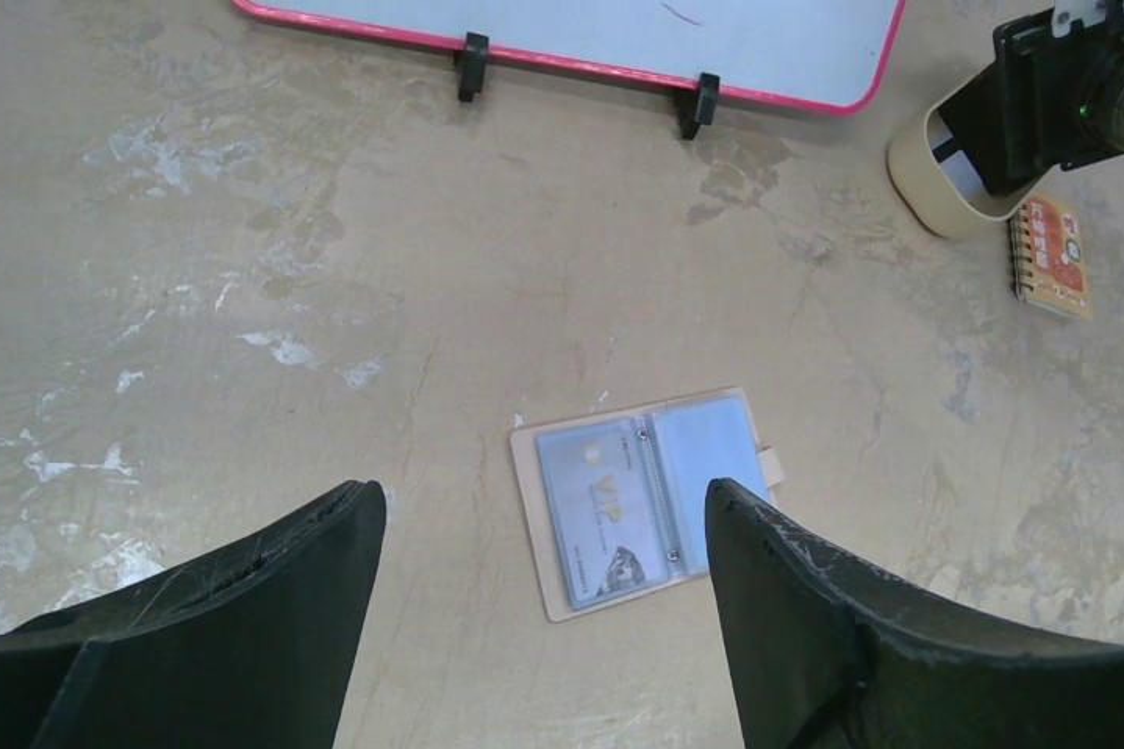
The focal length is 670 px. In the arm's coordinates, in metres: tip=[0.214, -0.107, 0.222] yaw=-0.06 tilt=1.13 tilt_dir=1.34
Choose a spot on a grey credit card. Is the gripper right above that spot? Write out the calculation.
Grey credit card: at (593, 457)
Spot straight below the gripper: (421, 538)
Gap right in the image: about 0.092 m
Gap up in the image: about 0.047 m
Image right, in the arm's axes = (cos(yaw), sin(yaw)) = (cos(-0.06), sin(-0.06)) = (0.998, -0.060)
Image up, in the arm's axes = (-sin(yaw), cos(yaw)) = (0.060, 0.998)
Move = gap right * image right + gap up * image up = 0.092 * (0.998, -0.060) + 0.047 * (0.060, 0.998) = (0.095, 0.041) m
New position = tip + move = (0.214, -0.107) + (0.095, 0.041) = (0.309, -0.066) m
Distance to move = sqrt(0.095^2 + 0.041^2) = 0.103 m
Lined up (within 0.02 m)? 0.103 >= 0.02, so no
